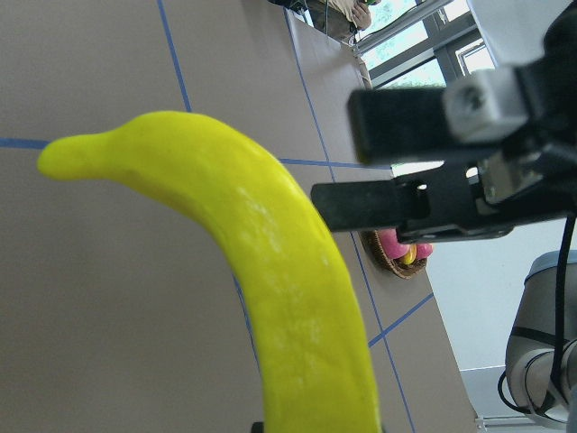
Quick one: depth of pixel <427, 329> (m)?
1.130 metres

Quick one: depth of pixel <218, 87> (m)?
0.717 metres

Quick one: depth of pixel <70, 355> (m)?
0.403 metres

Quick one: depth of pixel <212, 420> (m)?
0.507 metres

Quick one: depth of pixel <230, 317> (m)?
0.580 metres

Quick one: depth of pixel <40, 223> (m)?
0.417 metres

